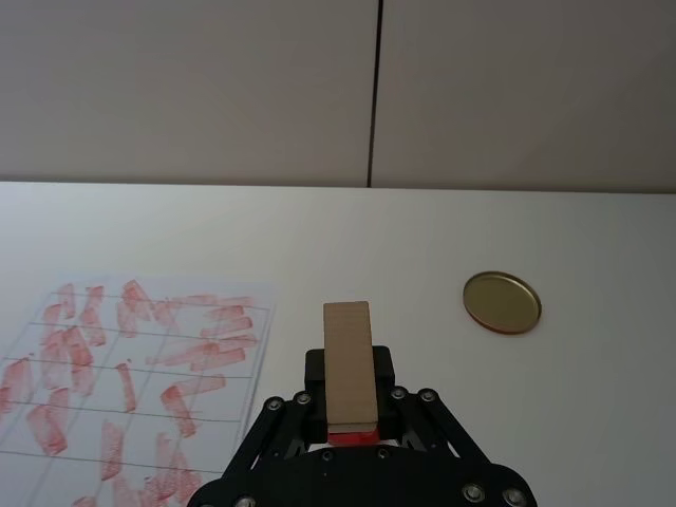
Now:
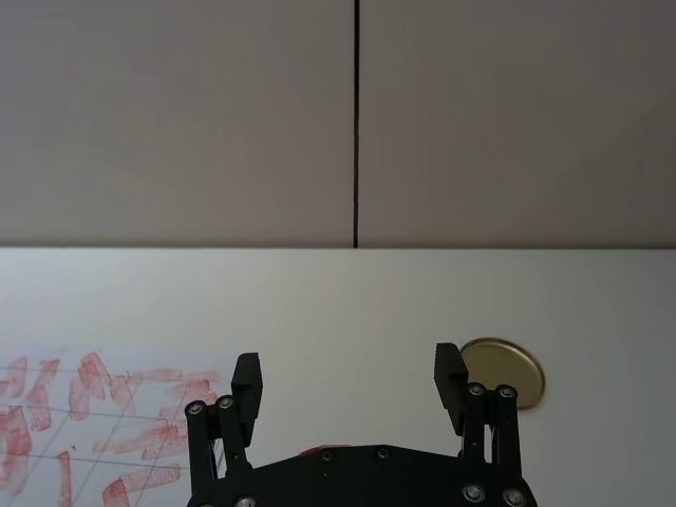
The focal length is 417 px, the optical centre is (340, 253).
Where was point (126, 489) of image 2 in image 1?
[180, 393]
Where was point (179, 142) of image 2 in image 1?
[203, 79]
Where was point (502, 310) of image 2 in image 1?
[504, 247]
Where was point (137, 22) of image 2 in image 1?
out of view
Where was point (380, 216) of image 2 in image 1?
[395, 156]
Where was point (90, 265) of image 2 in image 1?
[118, 200]
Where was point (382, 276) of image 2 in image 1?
[395, 214]
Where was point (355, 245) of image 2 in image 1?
[368, 184]
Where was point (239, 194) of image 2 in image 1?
[261, 133]
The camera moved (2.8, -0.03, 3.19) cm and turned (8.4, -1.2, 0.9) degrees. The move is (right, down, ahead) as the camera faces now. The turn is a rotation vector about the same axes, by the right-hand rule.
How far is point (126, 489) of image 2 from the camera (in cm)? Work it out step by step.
In image 1: (180, 393)
Lens distortion: small
Without the rotation = (180, 393) rotated by (-8.4, 1.2, -0.9) degrees = (183, 466)
Disparity in x = 183 - 126 = 57 px
Pixels from centre = 183 - 340 = -157 px
Depth = (focal length * move right - pixels from centre * move ahead) / disparity = (417 * 2.8 - (-157) * 3.19) / 57 = (1167.6 - (-500.83)) / 57 = 1668.43 / 57 = 29.3 cm
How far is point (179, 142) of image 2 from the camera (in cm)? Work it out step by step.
In image 1: (203, 79)
Lens distortion: small
Without the rotation = (203, 79) rotated by (-8.4, 1.2, -0.9) degrees = (217, 150)
Disparity in x = 217 - 179 = 38 px
Pixels from centre = 217 - 340 = -123 px
Depth = (focal length * move right - pixels from centre * move ahead) / disparity = (417 * 2.8 - (-123) * 3.19) / 38 = (1167.6 - (-392.37)) / 38 = 1559.97 / 38 = 41.1 cm
